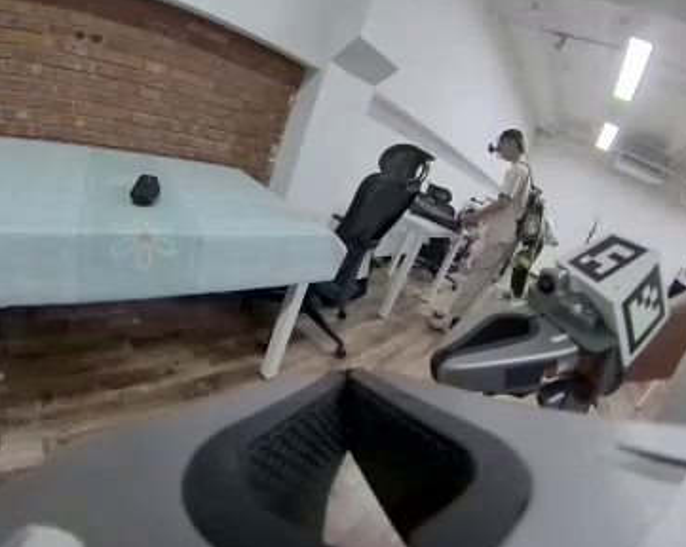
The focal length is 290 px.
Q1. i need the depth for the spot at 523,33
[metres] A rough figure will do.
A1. roughly 2.22 m

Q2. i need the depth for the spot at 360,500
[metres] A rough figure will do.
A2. roughly 0.90 m

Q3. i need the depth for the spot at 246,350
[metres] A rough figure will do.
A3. roughly 1.37 m

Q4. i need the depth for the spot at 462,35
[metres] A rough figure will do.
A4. roughly 1.90 m

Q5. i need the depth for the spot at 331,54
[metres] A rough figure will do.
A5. roughly 1.24 m

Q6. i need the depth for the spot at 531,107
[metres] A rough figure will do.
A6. roughly 3.87 m

